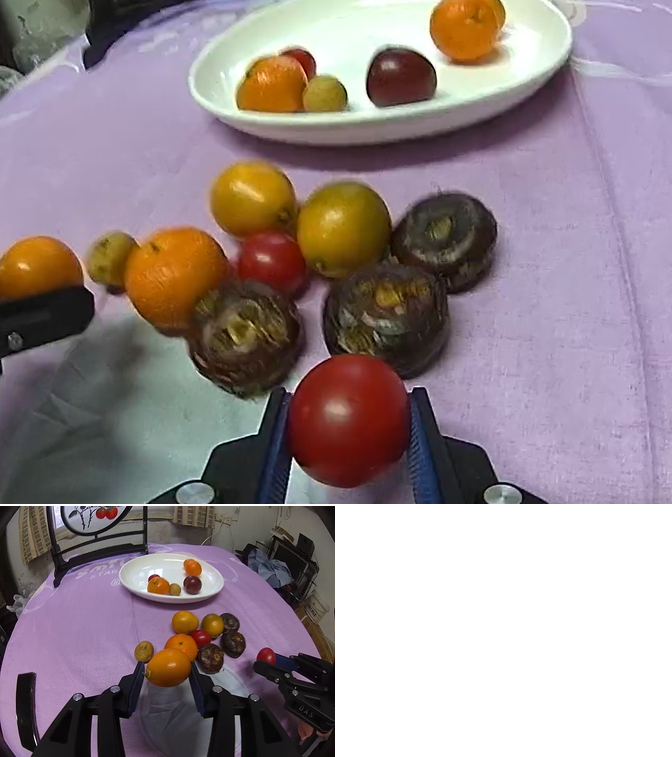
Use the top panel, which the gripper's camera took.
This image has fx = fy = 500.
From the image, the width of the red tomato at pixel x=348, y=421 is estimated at 27 mm.
